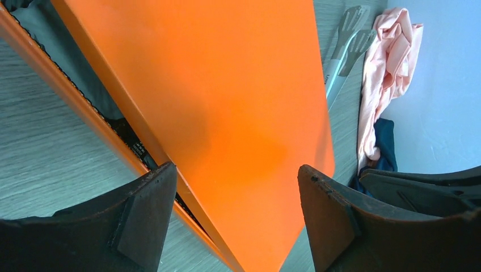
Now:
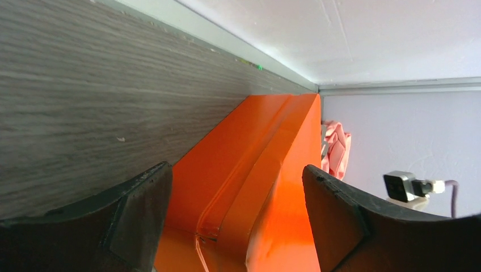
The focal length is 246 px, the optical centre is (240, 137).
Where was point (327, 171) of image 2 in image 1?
[382, 74]
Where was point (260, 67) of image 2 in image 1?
out of view
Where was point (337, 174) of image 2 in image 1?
[394, 79]
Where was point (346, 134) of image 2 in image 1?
[414, 25]
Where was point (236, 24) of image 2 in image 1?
out of view
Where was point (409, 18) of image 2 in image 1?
out of view
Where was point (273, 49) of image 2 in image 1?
out of view
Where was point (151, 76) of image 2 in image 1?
out of view
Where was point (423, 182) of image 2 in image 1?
out of view
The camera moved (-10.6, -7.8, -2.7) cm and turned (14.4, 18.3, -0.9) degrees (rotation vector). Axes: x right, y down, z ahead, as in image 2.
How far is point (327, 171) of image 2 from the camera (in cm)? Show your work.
In image 1: (382, 74)
Lens distortion: small
Without the rotation = (382, 74) rotated by (-14.4, -18.3, 0.9) degrees = (289, 142)
Disparity in x = 289 − 327 = -38 px
Pixels from centre = 289 − 240 = 49 px
Depth = (focal length × move right − pixels from centre × move ahead) ÷ disparity = (246 × (-10.6) − 49 × (-2.7)) ÷ (-38) = (-2607.6 − (-132.3)) ÷ (-38) = -2475.3 ÷ (-38) = 65.1 cm
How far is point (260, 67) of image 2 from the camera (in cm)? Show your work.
In image 1: out of view, so can't triangulate
Estimated depth ≈ 34.6 cm
